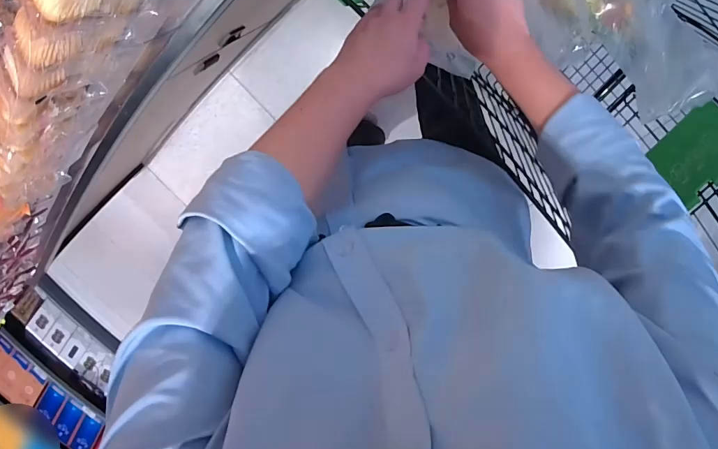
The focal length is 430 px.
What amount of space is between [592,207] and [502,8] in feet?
0.799

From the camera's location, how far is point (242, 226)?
29.1cm

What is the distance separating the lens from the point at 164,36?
57.3 centimetres

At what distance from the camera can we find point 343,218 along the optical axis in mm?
393

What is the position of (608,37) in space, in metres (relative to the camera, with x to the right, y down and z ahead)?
(0.402, -0.299, 0.562)

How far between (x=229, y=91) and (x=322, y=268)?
1247 millimetres

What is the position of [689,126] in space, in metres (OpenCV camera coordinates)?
(0.626, -0.181, 0.624)

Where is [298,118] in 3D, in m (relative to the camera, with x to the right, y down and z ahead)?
(-0.053, -0.093, 0.369)

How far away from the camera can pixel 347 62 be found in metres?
0.396

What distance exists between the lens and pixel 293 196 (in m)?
0.322

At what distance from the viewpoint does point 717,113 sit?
0.568 m

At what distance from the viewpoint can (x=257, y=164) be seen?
323 millimetres

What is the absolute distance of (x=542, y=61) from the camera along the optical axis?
0.407 metres

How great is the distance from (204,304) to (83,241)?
211.4cm

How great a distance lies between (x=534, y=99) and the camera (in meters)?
0.408

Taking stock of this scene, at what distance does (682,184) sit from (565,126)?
450 millimetres
